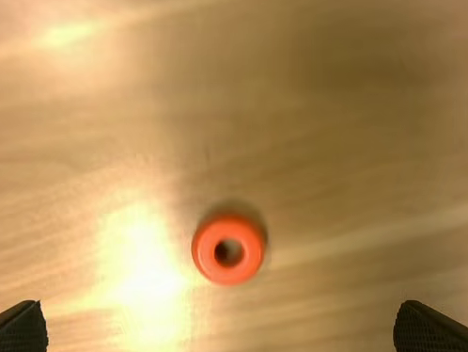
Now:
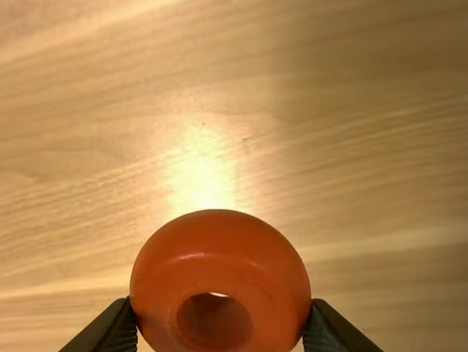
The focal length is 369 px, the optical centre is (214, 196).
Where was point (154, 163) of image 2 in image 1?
[114, 172]
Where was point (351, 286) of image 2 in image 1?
[316, 292]
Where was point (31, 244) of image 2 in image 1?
out of view
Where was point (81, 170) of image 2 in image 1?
[32, 183]
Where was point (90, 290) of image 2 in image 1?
hidden
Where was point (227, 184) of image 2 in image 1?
[190, 192]
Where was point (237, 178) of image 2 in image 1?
[200, 184]
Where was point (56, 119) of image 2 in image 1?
[9, 128]
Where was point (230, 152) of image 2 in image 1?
[193, 158]
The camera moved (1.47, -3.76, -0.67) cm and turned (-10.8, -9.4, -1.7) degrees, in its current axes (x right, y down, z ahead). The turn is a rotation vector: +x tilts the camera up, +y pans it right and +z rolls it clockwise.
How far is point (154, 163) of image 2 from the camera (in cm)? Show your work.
In image 1: (114, 172)
Lens distortion: small
Corrected for the turn = (114, 172) rotated by (10.8, 9.4, 1.7) degrees = (177, 100)
Shift in y = 100 - 163 = -63 px
Pixels from centre = 100 - 196 = -96 px
Depth = (focal length * move down - pixels from centre * move ahead) / shift = (369 * (-3.76) - (-96) * (-0.67)) / (-63) = (-1387.44 - 64.32) / (-63) = -1451.76 / (-63) = 23.0 cm
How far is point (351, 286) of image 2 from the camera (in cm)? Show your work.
In image 1: (316, 292)
Lens distortion: small
Corrected for the turn = (316, 292) rotated by (10.8, 9.4, 1.7) degrees = (378, 228)
Shift in y = 228 - 286 = -58 px
Pixels from centre = 228 - 196 = 32 px
Depth = (focal length * move down - pixels from centre * move ahead) / shift = (369 * (-3.76) - 32 * (-0.67)) / (-58) = (-1387.44 - (-21.44)) / (-58) = -1366 / (-58) = 23.6 cm
